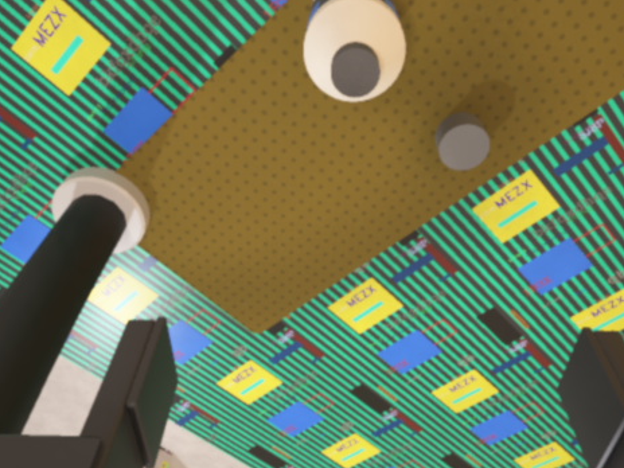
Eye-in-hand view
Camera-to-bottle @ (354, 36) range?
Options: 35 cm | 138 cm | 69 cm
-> 35 cm
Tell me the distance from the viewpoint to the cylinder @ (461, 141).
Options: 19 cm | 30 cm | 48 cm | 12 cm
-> 48 cm
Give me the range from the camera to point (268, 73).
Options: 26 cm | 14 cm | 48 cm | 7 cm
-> 48 cm
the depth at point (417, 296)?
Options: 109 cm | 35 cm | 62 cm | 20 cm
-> 62 cm
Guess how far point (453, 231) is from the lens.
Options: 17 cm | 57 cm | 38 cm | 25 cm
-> 57 cm
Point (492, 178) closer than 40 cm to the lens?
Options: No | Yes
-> No
